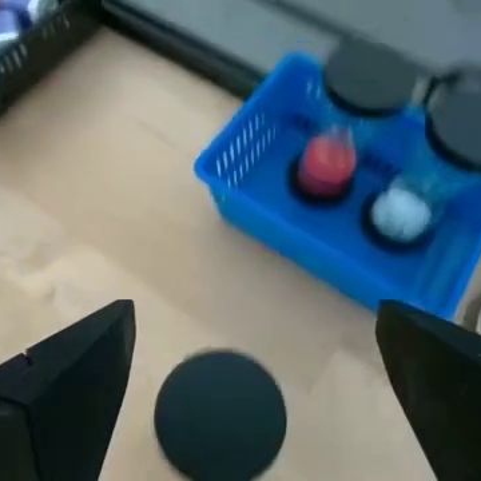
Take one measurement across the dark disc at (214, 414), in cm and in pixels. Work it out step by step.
True span ≈ 4.5 cm
Edge pixels: (154, 414), (286, 414)
Span in the image = 286 - 154 = 132 px
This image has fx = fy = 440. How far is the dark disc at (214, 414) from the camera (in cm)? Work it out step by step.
Distance = focal length · true span / span in the image = 440 · 4.5 / 132 = 15.0 cm
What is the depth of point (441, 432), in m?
0.08
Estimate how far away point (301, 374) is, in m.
0.25
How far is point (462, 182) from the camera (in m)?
0.21
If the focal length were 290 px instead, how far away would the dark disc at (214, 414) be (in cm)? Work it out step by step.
Distance = focal length · true span / span in the image = 290 · 4.5 / 132 = 9.9 cm
